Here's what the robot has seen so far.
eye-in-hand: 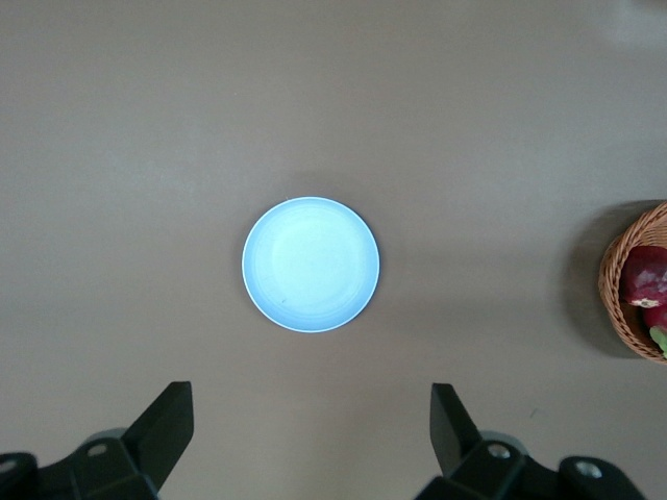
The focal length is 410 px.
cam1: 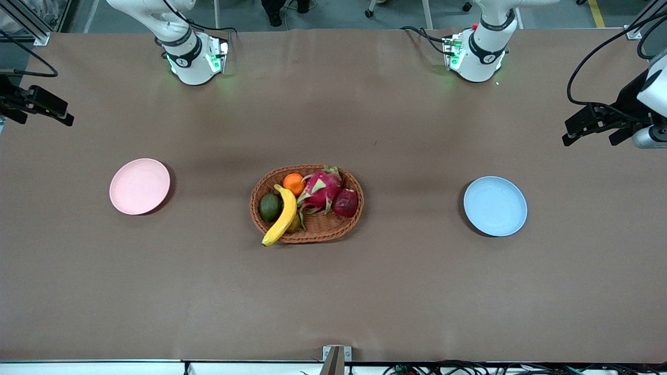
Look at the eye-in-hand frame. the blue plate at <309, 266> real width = 20.0 cm.
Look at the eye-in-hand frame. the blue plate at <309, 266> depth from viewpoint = 60.5 cm.
